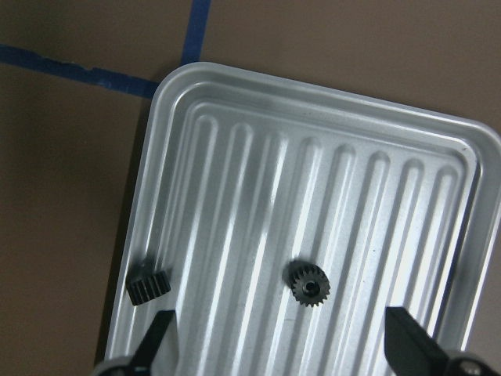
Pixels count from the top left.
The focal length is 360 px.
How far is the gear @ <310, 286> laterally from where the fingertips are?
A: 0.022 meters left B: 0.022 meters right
B
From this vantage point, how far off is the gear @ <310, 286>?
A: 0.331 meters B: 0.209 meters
B
